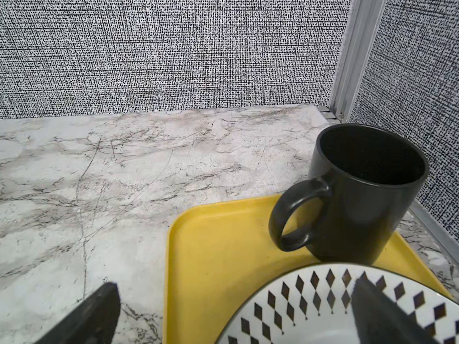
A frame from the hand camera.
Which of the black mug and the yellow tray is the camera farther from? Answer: The yellow tray.
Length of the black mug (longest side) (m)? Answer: 0.13 meters.
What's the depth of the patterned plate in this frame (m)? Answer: 0.17 meters.
